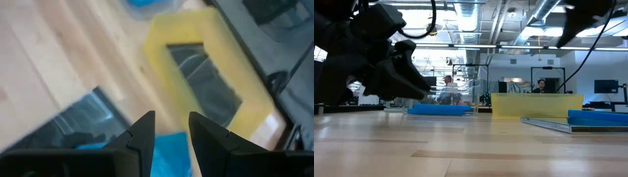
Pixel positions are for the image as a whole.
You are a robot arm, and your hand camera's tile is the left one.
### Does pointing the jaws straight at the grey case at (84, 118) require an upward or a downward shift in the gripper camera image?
down

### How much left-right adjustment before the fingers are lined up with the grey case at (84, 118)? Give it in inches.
4.6 to the left

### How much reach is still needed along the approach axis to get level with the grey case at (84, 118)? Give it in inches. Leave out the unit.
4.2

